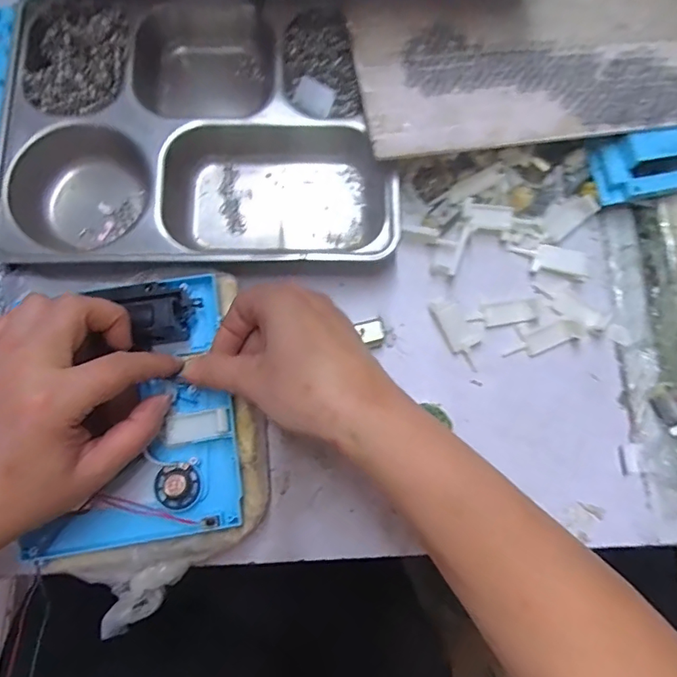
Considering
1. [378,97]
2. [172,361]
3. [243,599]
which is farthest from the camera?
[243,599]

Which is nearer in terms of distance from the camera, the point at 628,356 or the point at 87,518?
the point at 87,518

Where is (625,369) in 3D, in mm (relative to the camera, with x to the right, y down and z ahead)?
(213, 23, 368)

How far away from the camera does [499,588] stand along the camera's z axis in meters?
0.21

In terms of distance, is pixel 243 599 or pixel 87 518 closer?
pixel 87 518

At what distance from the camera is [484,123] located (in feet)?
1.13

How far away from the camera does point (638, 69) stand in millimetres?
354

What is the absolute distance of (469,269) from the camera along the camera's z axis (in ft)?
1.24

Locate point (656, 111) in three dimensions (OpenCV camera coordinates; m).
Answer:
(0.223, -0.159, 0.346)

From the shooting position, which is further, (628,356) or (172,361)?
(628,356)

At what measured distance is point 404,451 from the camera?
0.741 feet

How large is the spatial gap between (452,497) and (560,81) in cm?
30.6

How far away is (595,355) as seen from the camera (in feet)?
1.22

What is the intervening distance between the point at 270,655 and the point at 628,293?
0.39 metres

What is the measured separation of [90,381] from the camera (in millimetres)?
248

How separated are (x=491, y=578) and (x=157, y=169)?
0.32 m

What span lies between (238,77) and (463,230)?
8.76 inches

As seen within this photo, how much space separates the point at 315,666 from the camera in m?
0.38

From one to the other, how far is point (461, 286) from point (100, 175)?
288 mm

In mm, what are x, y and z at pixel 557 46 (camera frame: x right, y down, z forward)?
(159, -213, 357)

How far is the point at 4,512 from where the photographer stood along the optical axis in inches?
9.36

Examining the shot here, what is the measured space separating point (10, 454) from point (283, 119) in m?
0.28

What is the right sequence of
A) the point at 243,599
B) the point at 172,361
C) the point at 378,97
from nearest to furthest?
the point at 172,361, the point at 378,97, the point at 243,599
